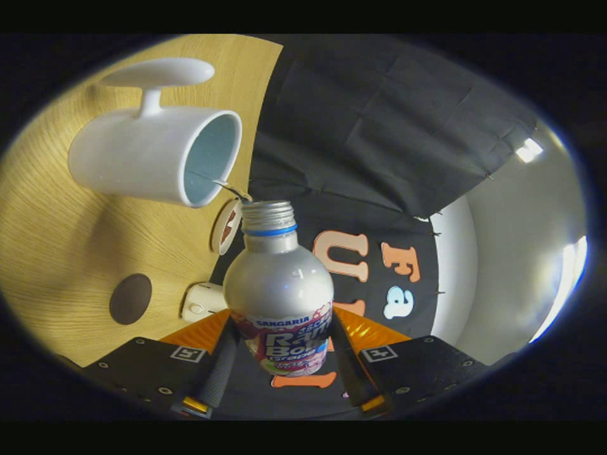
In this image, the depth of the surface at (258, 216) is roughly 9.3 centimetres.
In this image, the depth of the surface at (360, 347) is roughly 8.3 centimetres.
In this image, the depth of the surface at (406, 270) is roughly 100.7 centimetres.
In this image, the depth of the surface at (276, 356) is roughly 10.3 centimetres.
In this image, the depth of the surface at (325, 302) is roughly 10.4 centimetres.
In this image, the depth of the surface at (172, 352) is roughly 5.9 centimetres.
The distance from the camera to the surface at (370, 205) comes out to 108.1 centimetres.
